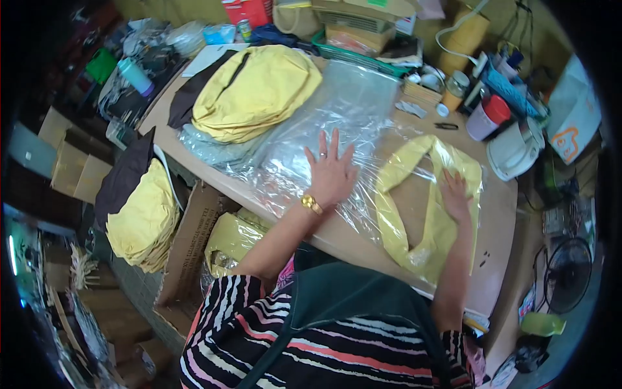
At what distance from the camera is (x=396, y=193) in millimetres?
454

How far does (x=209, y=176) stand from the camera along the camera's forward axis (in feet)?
1.754

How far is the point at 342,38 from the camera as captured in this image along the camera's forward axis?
0.467 meters

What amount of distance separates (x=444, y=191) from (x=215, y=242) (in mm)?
914

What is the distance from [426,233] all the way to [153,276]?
6.613 ft

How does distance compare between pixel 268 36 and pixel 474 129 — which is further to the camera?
pixel 268 36

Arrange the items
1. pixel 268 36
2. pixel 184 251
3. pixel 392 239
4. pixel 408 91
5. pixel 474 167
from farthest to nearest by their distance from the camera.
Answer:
pixel 184 251
pixel 268 36
pixel 408 91
pixel 474 167
pixel 392 239

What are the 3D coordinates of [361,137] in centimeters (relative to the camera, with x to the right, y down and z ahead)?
(13.1, -14.8, 46.2)

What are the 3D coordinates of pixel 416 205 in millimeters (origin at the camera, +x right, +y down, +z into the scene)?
(264, 18, 436)

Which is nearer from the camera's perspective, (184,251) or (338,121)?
(338,121)

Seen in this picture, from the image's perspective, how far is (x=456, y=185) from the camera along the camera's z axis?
393 millimetres

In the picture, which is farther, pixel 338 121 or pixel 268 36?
pixel 268 36

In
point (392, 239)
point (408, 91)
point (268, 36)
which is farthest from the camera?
point (268, 36)

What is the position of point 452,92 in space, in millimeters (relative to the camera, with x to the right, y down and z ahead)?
(451, -330, 434)

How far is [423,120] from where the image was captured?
0.489 meters

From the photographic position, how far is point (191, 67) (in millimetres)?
672

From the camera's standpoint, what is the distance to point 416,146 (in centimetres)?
41.7

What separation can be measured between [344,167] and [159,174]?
0.631 metres

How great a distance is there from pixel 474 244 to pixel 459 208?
0.126 meters

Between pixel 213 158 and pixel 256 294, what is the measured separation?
1.128 feet

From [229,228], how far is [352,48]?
87.3 cm

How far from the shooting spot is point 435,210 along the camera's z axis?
405 mm

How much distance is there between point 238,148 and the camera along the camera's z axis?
455 millimetres
